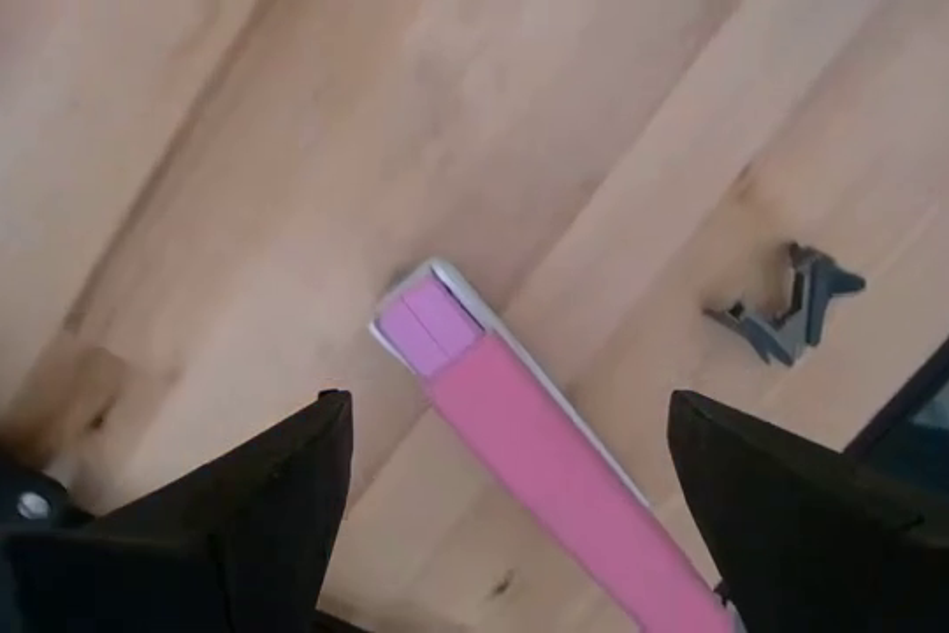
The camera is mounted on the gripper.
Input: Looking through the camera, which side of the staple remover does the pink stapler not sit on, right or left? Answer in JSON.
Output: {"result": "right"}
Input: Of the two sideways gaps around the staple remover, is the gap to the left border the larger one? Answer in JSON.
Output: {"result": "yes"}
